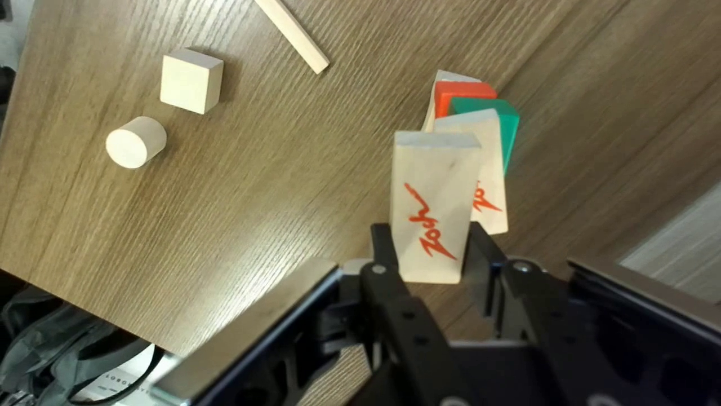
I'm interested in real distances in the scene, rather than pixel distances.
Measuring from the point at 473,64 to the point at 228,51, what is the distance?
0.162 meters

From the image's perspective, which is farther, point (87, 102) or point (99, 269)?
point (99, 269)

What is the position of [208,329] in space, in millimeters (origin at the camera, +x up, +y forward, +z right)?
(-123, 409, -151)

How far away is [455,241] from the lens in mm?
160

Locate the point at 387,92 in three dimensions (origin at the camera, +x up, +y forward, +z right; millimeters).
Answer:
(76, 281, 18)

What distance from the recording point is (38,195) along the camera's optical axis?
34.7cm

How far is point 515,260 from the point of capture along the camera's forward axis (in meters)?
0.133

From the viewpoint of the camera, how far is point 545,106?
0.909 ft

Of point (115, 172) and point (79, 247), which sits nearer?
point (115, 172)

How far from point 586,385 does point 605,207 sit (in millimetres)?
277

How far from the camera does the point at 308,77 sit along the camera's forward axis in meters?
0.281

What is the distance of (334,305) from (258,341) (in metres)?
0.028

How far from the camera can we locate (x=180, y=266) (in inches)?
14.65

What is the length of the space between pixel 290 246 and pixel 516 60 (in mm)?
222

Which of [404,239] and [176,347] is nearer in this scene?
[404,239]

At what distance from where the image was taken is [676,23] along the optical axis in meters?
0.249

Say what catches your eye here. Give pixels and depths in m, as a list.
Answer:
- rectangle block [436,185]: 0.151 m

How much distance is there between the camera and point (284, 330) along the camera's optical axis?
0.097 metres
